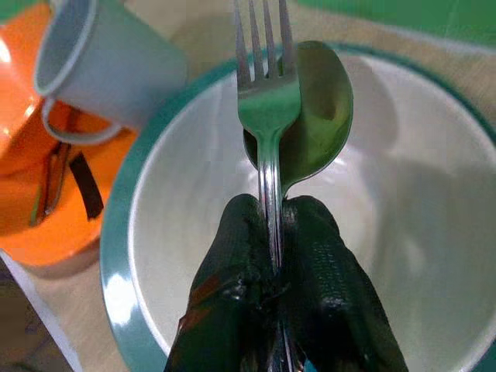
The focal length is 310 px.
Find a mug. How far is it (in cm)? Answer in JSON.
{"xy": [104, 63], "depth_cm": 18.4}
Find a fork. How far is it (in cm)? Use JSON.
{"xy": [269, 101], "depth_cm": 11.1}
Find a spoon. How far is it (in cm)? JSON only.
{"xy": [312, 142], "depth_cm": 10.9}
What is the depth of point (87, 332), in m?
0.220
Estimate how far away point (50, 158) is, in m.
0.285
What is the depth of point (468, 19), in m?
0.172
